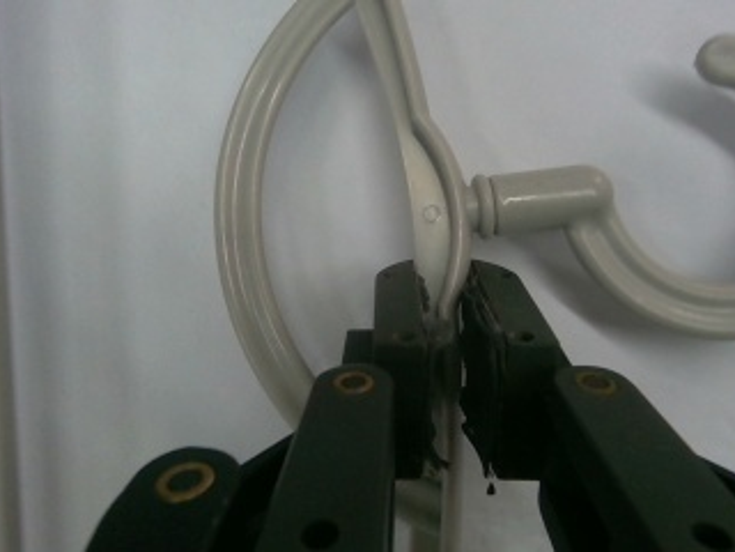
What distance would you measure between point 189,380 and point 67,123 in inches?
2.73

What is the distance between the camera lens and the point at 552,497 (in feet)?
0.228

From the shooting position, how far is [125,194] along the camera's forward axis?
122mm

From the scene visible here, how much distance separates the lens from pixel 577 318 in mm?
107

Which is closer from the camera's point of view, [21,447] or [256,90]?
[256,90]

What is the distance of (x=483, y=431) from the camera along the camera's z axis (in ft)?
0.245

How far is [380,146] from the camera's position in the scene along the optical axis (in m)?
0.117

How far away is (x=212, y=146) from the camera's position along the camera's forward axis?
122 mm

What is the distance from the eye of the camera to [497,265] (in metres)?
0.087

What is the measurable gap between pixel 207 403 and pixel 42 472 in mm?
41

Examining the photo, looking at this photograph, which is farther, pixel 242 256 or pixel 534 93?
pixel 534 93

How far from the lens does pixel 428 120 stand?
3.51 inches

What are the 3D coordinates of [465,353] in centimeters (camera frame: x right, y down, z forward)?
(1.6, 1.3, 8.1)

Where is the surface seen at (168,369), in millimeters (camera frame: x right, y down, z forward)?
(-45, 21, 117)

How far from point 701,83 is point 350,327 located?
10.0 centimetres

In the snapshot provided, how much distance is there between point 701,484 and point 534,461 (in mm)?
25

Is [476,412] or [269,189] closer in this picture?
[476,412]

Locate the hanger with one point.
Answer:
[428,196]
